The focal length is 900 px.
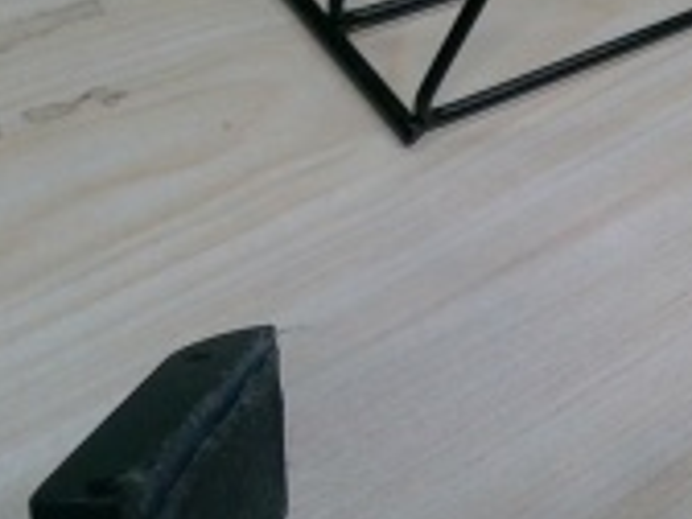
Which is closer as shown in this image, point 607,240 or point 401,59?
point 607,240

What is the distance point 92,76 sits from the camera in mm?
193

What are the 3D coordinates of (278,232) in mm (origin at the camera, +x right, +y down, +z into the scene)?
(-12, -5, 170)

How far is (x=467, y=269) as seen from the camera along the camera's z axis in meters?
0.166

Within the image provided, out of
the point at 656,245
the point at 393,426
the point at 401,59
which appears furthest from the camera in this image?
the point at 401,59

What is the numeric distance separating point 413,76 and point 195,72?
0.045 metres

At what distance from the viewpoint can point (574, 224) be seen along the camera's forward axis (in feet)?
0.564

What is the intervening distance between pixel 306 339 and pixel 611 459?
5.6 centimetres

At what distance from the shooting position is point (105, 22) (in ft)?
0.662

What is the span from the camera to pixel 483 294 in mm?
162

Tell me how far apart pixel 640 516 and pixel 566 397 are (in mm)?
24

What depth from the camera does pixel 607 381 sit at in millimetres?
151

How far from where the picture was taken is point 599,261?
16.7cm

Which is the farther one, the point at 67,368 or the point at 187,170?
the point at 187,170

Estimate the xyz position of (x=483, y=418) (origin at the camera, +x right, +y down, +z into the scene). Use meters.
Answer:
(0.023, 0.027, 0.148)

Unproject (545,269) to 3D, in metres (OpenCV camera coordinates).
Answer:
(0.038, 0.002, 0.166)

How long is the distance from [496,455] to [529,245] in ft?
0.146

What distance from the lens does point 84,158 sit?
180mm

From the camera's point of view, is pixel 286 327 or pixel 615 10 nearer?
pixel 286 327

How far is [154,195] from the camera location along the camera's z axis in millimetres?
175

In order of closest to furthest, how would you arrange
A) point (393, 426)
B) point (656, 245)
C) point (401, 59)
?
point (393, 426)
point (656, 245)
point (401, 59)

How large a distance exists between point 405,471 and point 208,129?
81 millimetres
